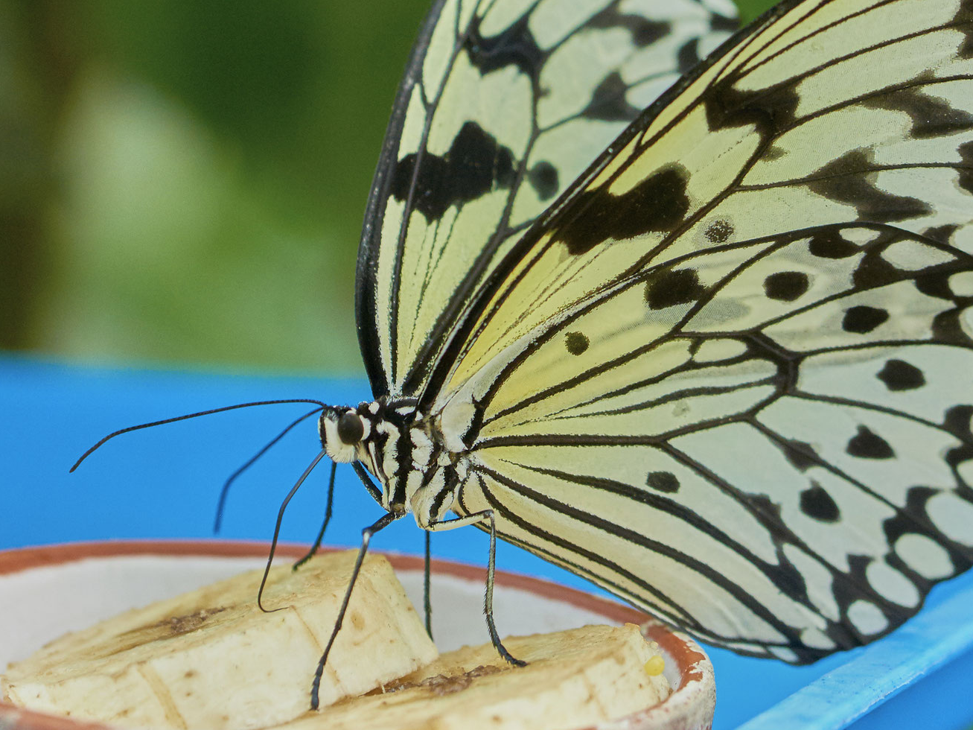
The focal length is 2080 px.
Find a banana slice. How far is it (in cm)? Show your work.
Location: (231, 651)
Edges: (2, 691), (417, 617)
Size in the image = sqrt((417 - 2)^2 + (691 - 617)^2) = 422 px
True size: about 3.0 cm
Depth = focal length * true size / size in the image = 2080 * 3.0 / 422 = 14.8 cm
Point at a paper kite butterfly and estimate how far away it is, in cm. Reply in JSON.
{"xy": [722, 240], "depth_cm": 18.0}
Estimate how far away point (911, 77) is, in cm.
17.3
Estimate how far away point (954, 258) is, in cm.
17.5
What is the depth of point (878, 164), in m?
0.177
